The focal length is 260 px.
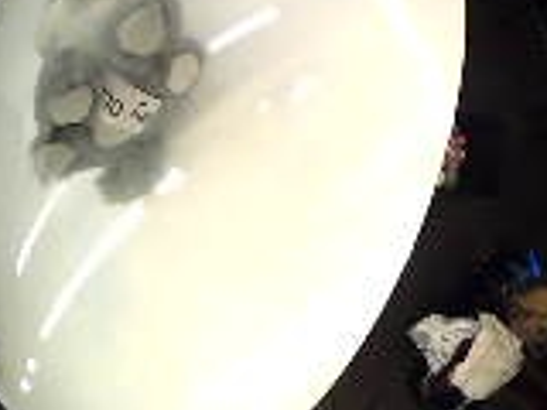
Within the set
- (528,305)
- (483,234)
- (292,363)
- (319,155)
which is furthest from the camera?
(483,234)

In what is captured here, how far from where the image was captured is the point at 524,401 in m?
0.61

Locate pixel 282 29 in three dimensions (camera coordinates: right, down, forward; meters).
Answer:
(-0.004, -0.111, 0.151)

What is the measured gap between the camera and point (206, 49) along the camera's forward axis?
0.15 meters

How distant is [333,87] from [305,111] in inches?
0.92

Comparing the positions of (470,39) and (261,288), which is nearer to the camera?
(261,288)

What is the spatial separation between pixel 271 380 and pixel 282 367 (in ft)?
0.05

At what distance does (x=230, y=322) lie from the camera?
0.18 metres

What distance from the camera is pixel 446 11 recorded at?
13.8 cm

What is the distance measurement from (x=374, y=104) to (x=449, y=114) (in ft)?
0.20

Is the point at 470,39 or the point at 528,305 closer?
the point at 528,305

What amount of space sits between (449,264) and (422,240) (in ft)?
0.62

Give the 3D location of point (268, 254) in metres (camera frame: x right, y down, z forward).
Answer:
(-0.004, 0.031, 0.169)

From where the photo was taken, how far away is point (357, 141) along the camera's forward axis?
0.514ft

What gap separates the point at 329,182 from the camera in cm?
16.1

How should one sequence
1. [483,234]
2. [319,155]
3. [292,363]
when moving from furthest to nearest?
1. [483,234]
2. [292,363]
3. [319,155]

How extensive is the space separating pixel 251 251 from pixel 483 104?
119.7 cm

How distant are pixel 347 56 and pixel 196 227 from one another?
0.470 ft

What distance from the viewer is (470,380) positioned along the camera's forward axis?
2.065 feet

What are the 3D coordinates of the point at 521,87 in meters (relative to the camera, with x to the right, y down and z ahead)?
(1.141, -0.645, 0.779)

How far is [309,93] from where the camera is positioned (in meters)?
0.15

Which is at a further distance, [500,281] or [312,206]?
[500,281]

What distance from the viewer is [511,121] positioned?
2.625ft
